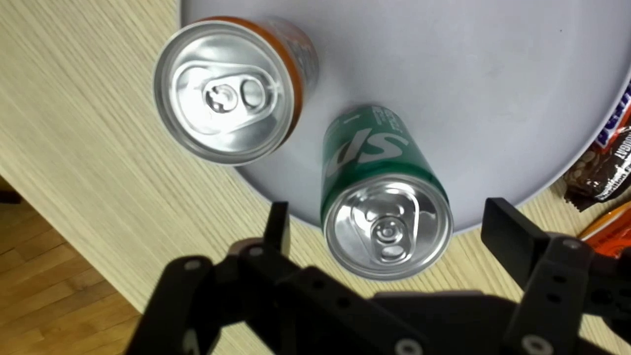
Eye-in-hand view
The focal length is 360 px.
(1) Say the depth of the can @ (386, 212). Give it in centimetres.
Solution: 14.6 cm, roughly.
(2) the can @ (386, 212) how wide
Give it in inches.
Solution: Something like 2.0 in.
